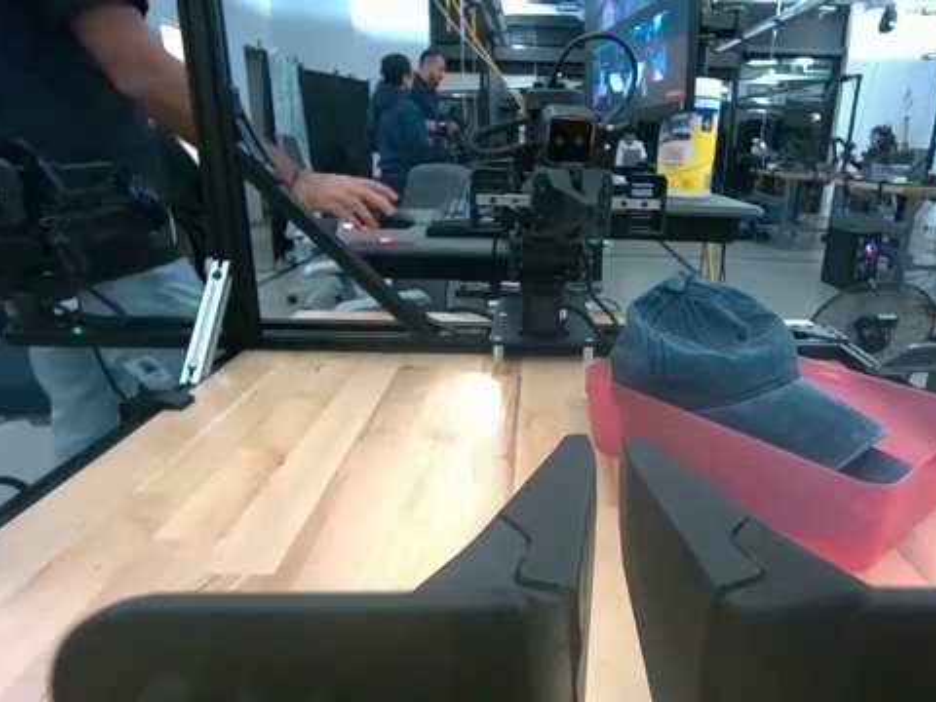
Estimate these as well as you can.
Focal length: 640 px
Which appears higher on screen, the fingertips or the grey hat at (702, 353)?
the grey hat at (702, 353)
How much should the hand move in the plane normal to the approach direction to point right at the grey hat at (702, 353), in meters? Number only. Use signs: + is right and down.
+0.104, +0.109
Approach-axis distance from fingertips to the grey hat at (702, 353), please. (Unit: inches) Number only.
13.8
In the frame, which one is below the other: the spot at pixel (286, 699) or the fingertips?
the spot at pixel (286, 699)
